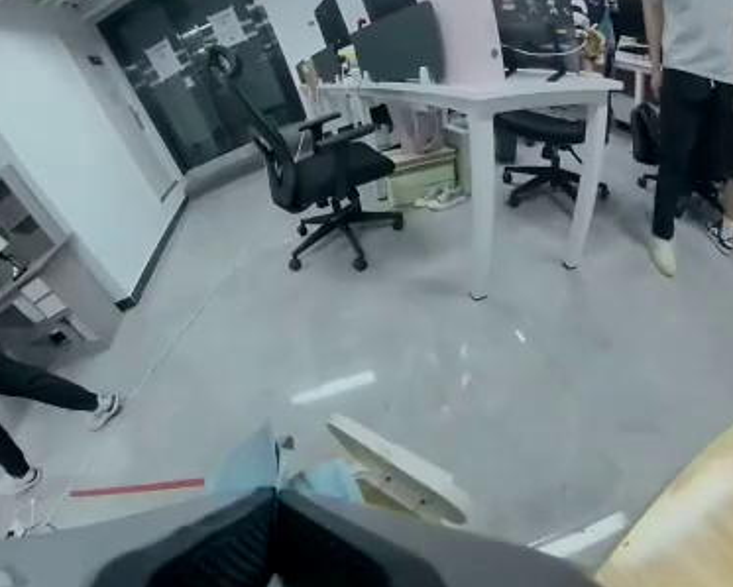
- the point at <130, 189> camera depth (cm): 214
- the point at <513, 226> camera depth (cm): 161
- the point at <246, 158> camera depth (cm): 363
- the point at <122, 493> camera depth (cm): 73
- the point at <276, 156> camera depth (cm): 130
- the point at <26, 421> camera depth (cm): 102
